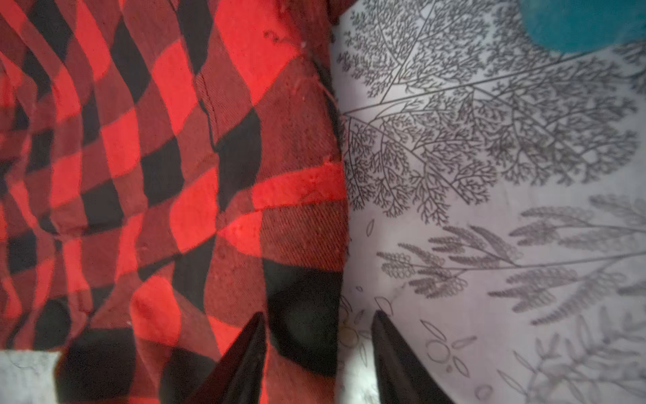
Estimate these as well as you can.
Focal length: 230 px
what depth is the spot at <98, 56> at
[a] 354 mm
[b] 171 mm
b
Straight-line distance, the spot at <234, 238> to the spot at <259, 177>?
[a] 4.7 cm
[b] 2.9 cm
b
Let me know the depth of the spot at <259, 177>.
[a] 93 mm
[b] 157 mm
a
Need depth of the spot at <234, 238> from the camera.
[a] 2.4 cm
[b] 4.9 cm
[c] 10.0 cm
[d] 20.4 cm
c
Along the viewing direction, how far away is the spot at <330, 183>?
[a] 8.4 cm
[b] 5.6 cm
a
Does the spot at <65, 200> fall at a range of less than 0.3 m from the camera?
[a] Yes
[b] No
a
